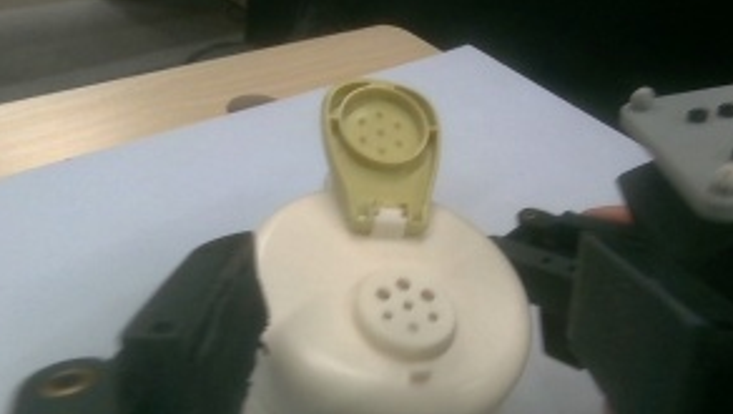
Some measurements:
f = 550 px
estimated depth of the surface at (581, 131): 475 mm
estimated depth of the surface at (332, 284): 131 mm
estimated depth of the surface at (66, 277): 252 mm
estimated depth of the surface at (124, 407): 62 mm
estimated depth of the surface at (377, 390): 115 mm
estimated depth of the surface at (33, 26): 1657 mm
